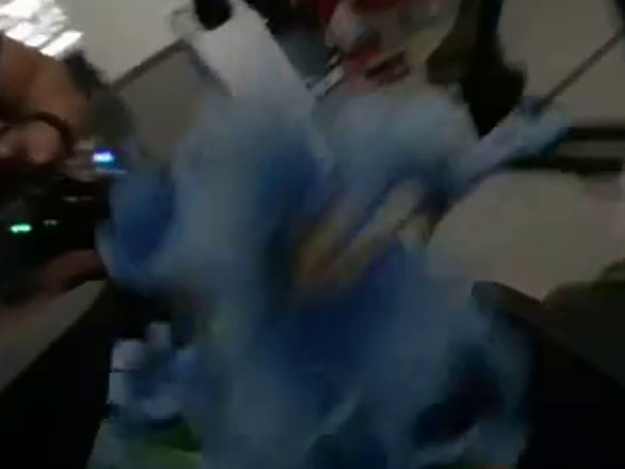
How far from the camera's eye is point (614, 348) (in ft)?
0.271

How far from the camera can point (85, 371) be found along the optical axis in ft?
0.288

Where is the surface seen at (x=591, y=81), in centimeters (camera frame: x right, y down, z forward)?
(111.8, -62.5, 264.5)

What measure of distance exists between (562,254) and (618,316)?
0.362ft

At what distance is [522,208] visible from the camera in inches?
27.34

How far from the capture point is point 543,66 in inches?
119.69

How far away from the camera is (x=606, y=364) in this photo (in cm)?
7.8

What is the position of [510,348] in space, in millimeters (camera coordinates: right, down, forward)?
(28, 17, 96)

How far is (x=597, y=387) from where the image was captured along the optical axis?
7.9 cm

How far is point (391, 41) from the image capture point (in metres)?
4.701

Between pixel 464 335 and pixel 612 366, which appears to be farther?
pixel 464 335

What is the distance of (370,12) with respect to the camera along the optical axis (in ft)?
16.419

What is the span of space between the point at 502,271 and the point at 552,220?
8.0 cm

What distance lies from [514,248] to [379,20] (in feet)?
15.421

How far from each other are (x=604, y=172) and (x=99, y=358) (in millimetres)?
656

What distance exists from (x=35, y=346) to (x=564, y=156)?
71.4 centimetres

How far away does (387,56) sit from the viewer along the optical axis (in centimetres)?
454.7

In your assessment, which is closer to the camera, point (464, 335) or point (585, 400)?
point (585, 400)

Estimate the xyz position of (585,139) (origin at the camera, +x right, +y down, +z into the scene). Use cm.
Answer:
(29.1, -10.4, 70.8)
